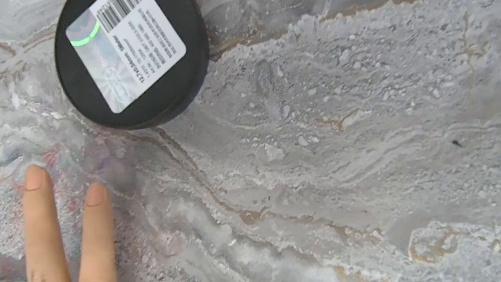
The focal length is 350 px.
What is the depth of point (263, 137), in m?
0.19
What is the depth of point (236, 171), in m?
0.19
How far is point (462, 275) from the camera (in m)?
0.17
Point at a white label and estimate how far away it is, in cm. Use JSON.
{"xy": [126, 40], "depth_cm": 18.4}
